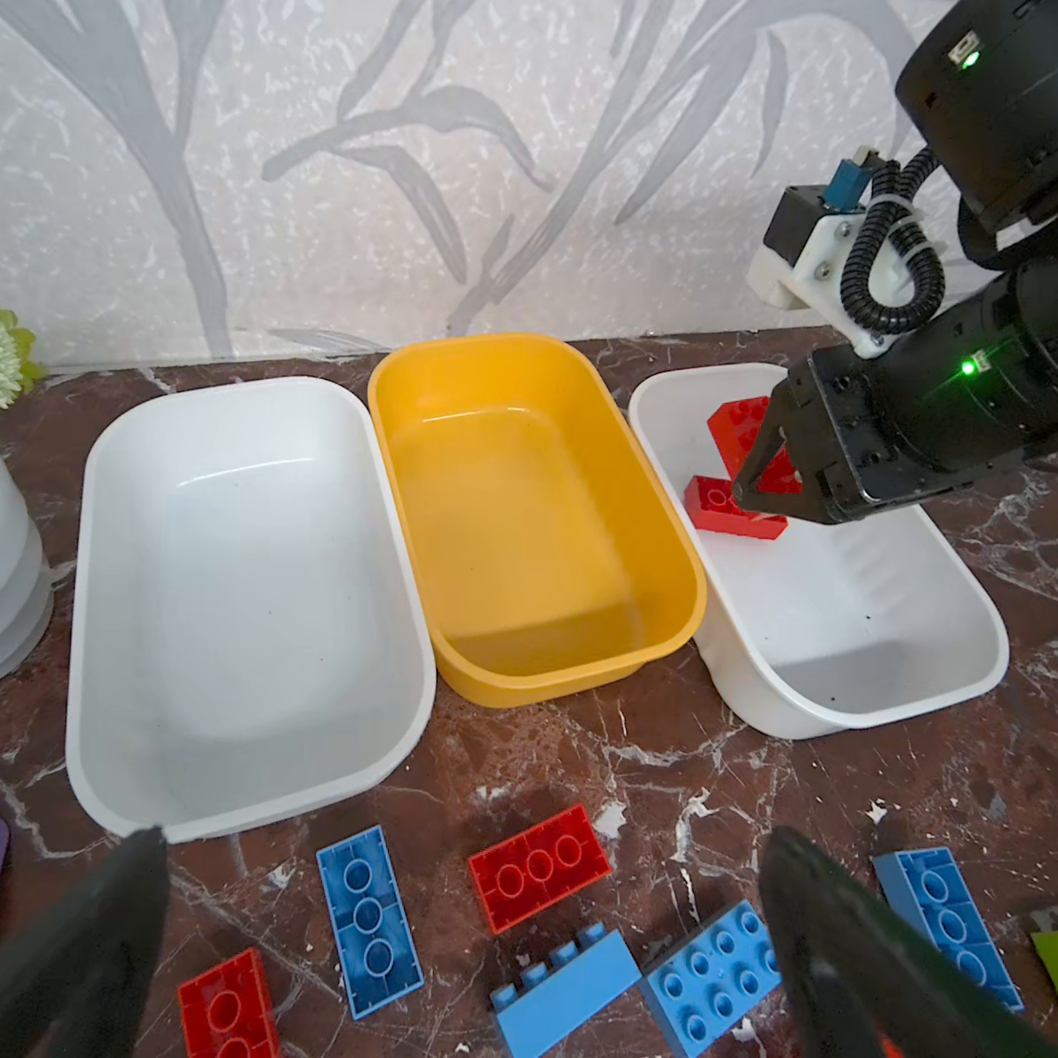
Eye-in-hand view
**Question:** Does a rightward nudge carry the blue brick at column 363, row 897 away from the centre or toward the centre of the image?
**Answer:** toward the centre

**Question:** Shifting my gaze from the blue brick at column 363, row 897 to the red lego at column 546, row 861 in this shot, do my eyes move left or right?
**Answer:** right

